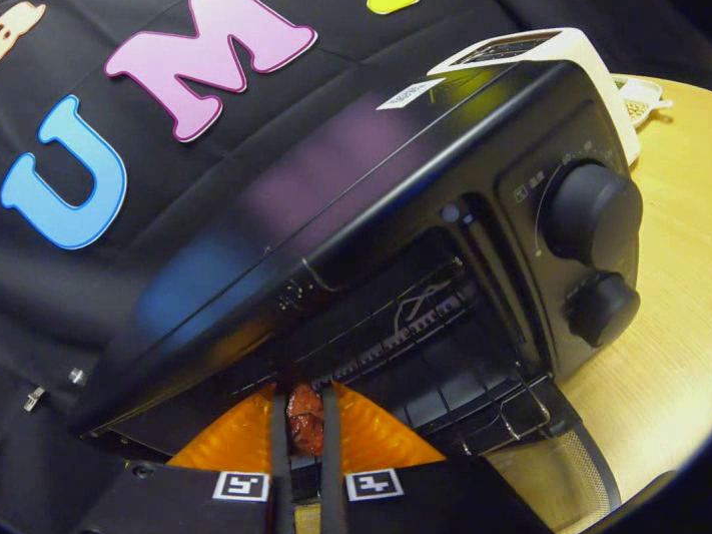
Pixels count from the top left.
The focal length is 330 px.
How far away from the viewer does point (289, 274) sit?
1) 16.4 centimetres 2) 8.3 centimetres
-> 2
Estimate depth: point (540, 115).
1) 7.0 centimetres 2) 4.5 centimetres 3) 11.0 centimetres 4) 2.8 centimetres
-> 1
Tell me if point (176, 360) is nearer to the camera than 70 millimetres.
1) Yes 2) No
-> 2
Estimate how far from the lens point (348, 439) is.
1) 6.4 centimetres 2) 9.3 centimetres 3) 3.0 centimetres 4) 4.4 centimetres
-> 2
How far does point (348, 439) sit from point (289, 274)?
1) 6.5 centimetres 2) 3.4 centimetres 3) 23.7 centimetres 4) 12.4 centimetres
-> 1
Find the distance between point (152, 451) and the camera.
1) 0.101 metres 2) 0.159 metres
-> 2
